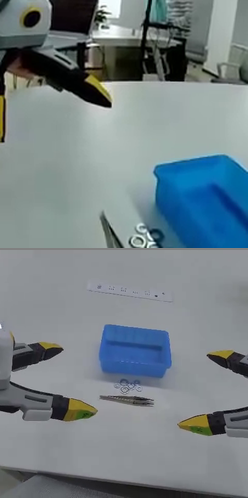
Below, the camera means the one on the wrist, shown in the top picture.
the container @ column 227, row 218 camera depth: 0.296m
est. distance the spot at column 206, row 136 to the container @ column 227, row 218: 0.241m
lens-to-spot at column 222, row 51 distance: 3.908m
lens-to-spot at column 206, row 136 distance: 0.515m
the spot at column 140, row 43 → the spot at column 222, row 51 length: 2.267m
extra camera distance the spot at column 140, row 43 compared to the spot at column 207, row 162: 1.906m
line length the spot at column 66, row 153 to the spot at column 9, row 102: 0.321m
